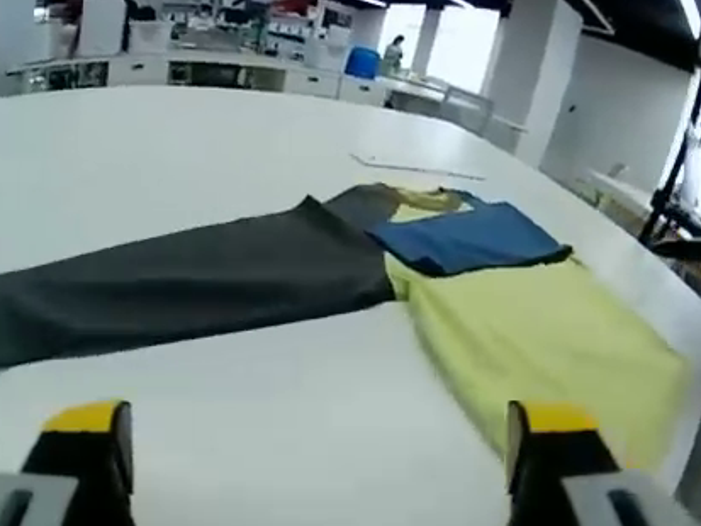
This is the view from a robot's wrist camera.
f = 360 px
(1) How far apart are the spot at x=481, y=389 and the spot at x=564, y=197 in real space, point to point?
Solution: 81.6 centimeters.
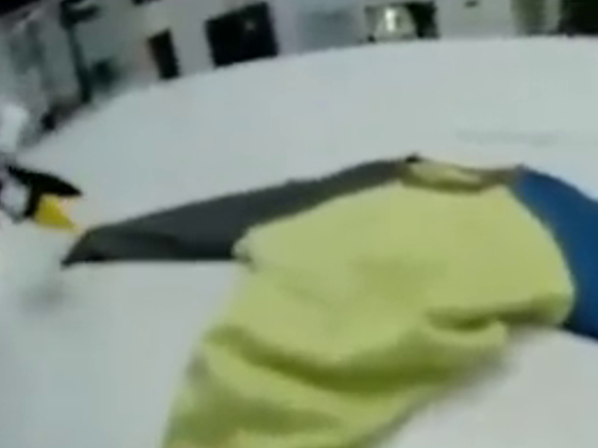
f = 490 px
(2) How far apart are the spot at x=91, y=352 and the spot at x=264, y=15 in real space, point to point?
Solution: 265.1 centimeters.
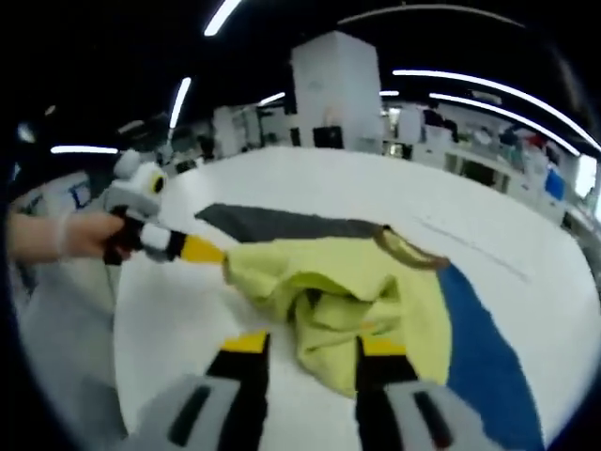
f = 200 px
(3) How far apart are the spot at x=300, y=74 and the spot at x=193, y=138 in real space, point to point?
Solution: 350.4 centimeters.
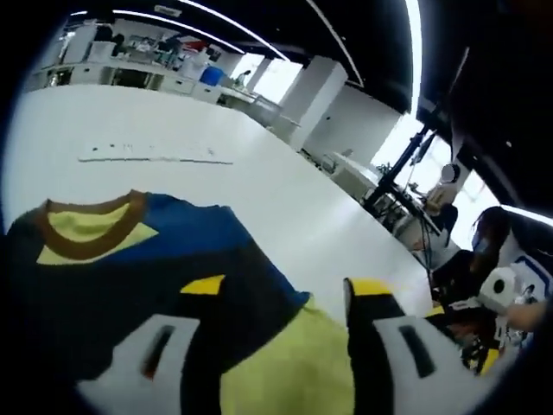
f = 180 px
(4) How far apart are the spot at x=212, y=264 and the spot at x=378, y=189 in real space, point to point?
Solution: 85.0 centimeters.
